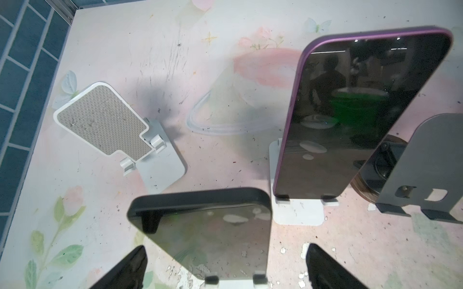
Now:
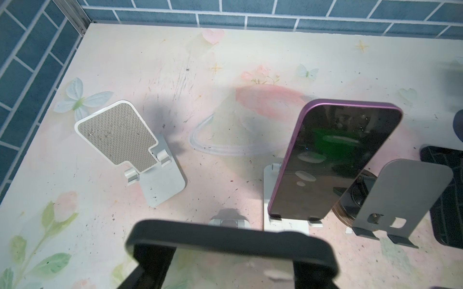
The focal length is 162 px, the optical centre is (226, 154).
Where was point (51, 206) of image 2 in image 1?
[61, 201]
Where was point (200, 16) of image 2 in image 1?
out of view
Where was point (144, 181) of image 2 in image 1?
[142, 170]
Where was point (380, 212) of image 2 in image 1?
[411, 183]
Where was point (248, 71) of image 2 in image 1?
[246, 37]
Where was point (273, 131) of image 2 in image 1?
[278, 102]
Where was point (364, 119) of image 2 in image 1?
[390, 57]
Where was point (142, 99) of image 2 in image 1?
[135, 85]
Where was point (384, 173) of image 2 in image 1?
[417, 135]
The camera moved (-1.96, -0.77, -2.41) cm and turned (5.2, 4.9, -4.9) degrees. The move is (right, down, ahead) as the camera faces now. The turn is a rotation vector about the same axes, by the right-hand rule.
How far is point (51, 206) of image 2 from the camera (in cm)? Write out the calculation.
Match in image 1: (61, 201)
Lens distortion: small
With the camera's turn undone = (61, 201) rotated by (-5.2, -4.9, 4.9) degrees = (20, 206)
Shift in x = 20 - 51 = -31 px
Pixels from centre = 20 - 226 = -206 px
Depth = (focal length * move right - pixels from centre * move ahead) / shift = (162 * (-1.96) - (-206) * (-2.41)) / (-31) = (-317.52 - 496.46) / (-31) = -813.98 / (-31) = 26.3 cm
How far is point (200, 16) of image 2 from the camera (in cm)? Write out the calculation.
Match in image 1: out of view, so can't triangulate
Depth ≈ 40.4 cm
